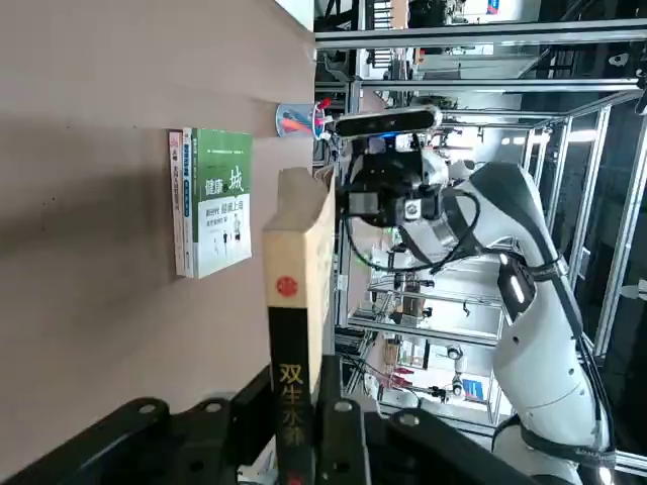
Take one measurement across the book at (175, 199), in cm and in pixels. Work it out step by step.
Physical span ≈ 22.7 cm
Edges: (174, 130), (178, 274)
Span in the image = √((178 − 174)² + (274 − 130)²) = 144 px
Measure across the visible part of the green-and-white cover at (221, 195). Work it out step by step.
Physical span ≈ 23.5 cm
Edges: (221, 130), (221, 268)
Span in the image = 268 − 130 = 138 px
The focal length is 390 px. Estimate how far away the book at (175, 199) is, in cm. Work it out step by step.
Distance = focal length × physical span ÷ span in the image = 390 × 22.7 ÷ 144 = 61.5 cm
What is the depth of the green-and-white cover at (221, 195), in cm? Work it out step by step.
Distance = focal length × physical span ÷ span in the image = 390 × 23.5 ÷ 138 = 66.4 cm
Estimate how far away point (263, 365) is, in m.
1.03
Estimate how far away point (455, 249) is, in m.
0.47
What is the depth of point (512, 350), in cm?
48.6
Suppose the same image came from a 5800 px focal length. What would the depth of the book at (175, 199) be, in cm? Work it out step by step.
Distance = focal length × physical span ÷ span in the image = 5800 × 22.7 ÷ 144 = 914.3 cm
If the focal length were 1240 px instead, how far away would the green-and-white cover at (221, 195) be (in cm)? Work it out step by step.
Distance = focal length × physical span ÷ span in the image = 1240 × 23.5 ÷ 138 = 211.2 cm
